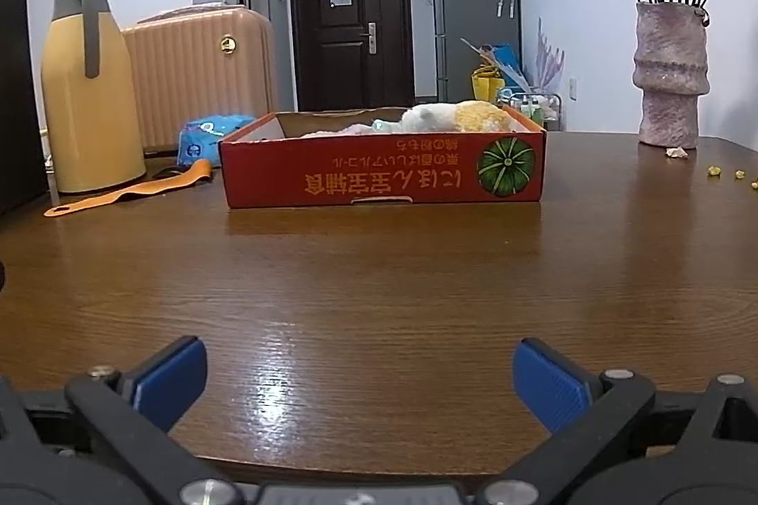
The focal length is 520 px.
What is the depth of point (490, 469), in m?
0.185
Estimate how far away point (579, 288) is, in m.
0.325
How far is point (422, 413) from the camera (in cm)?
22.2
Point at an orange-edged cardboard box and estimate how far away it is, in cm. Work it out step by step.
Location: (269, 167)
Edge pixels: (222, 160), (545, 152)
Size in pixels = sqrt((545 - 222)^2 + (160 - 152)^2) = 323 px
Actual size: about 32.4 cm
Depth = focal length * actual size / size in pixels = 520 * 32.4 / 323 = 52.2 cm
